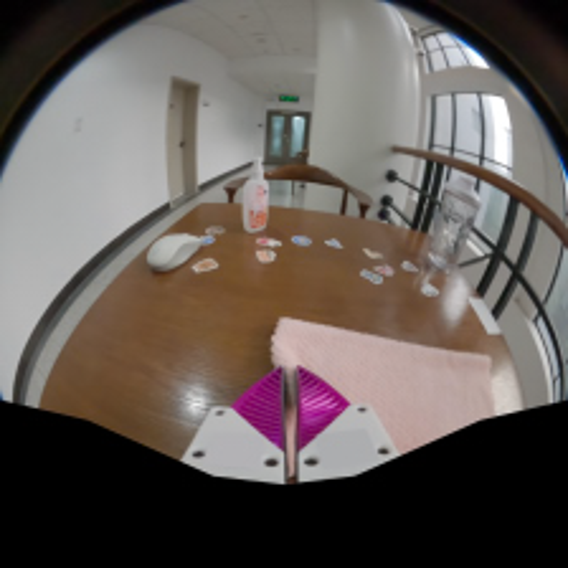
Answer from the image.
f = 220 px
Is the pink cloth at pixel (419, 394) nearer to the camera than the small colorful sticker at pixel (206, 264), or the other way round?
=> The pink cloth.
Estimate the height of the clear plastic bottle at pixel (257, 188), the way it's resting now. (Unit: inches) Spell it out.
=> Five inches.
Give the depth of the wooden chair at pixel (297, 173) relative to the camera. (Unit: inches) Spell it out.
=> Forty-two inches.
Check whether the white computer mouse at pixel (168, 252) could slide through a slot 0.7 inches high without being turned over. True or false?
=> False.
